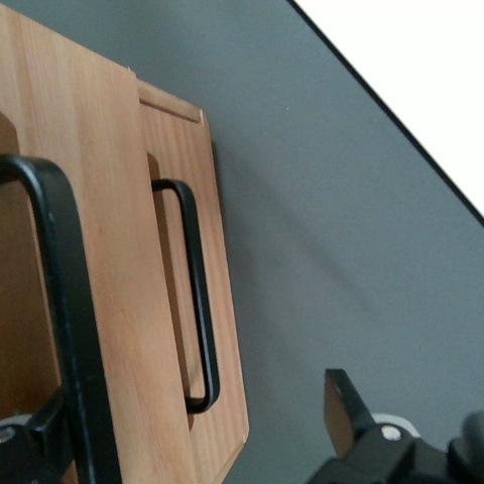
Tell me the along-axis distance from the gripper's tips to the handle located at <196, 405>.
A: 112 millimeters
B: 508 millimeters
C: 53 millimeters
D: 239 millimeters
A
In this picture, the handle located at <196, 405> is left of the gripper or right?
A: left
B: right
A
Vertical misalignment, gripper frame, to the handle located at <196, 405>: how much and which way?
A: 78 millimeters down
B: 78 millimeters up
A
